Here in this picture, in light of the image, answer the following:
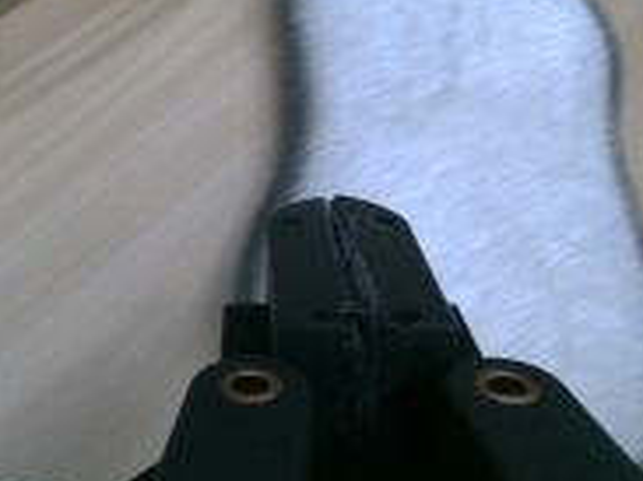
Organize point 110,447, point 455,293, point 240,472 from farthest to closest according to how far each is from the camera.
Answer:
point 455,293
point 110,447
point 240,472

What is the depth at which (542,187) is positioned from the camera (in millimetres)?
198

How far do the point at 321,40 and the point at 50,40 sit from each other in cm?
7.3

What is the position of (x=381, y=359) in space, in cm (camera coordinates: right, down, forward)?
(0.6, 1.2, 8.0)

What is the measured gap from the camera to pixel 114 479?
14.8 centimetres

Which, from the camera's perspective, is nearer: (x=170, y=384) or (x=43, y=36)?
(x=170, y=384)

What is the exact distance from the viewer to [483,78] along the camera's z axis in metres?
0.211

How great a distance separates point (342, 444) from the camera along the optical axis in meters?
0.080

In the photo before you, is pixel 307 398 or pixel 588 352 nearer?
pixel 307 398

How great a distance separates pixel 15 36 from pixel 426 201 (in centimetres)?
11.6

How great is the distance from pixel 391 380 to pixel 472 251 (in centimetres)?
10.8

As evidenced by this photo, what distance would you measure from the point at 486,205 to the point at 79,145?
101mm

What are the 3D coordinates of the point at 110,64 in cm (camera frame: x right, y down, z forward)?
(-5.6, -4.7, 19.7)

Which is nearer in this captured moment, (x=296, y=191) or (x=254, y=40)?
(x=296, y=191)

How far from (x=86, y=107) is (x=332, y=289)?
0.123 metres

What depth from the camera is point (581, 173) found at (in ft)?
0.667

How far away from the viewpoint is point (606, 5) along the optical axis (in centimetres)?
24.7

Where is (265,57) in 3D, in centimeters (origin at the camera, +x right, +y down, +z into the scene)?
(-1.6, -5.0, 20.8)

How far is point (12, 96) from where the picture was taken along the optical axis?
0.186m

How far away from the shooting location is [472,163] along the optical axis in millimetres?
197

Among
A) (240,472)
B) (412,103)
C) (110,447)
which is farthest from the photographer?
(412,103)

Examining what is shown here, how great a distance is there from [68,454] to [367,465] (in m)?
0.089

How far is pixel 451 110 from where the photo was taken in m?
0.204
